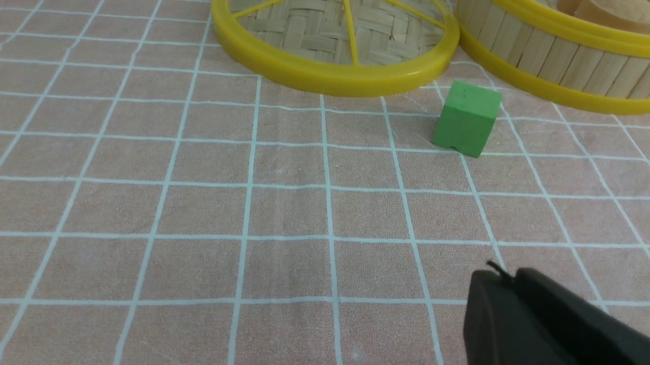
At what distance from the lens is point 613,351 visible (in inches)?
3.31

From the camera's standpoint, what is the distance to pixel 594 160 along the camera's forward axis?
33.3 cm

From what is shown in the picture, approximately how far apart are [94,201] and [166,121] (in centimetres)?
7.6

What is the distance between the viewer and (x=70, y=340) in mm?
203

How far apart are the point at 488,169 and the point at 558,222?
5.5 centimetres

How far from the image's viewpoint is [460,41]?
16.68 inches

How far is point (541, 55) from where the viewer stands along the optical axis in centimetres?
36.4

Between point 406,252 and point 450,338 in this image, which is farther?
point 406,252

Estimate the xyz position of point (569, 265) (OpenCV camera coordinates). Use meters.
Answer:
(0.139, 0.045, 0.265)

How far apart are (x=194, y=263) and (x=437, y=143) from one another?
185mm

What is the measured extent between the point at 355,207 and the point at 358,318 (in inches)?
2.87

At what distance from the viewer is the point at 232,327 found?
8.49 inches

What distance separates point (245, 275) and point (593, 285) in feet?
0.629

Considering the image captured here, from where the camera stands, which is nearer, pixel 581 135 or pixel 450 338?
pixel 450 338

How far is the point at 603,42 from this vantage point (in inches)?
13.30

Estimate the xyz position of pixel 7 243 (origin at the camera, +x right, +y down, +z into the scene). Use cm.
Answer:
(-16.2, 2.8, 23.3)

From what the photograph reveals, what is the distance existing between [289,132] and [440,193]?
0.109 meters

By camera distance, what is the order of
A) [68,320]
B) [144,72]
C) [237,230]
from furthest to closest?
[144,72] → [237,230] → [68,320]

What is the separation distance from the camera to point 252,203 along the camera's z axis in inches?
10.60

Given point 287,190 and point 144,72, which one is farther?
point 144,72

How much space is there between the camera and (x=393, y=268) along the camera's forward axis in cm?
24.9

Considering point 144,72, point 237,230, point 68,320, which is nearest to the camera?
point 68,320

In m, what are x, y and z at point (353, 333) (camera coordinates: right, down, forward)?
(0.013, 0.070, 0.220)
